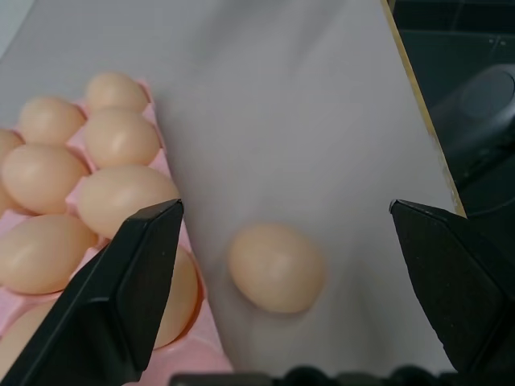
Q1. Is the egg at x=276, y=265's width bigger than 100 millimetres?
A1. No

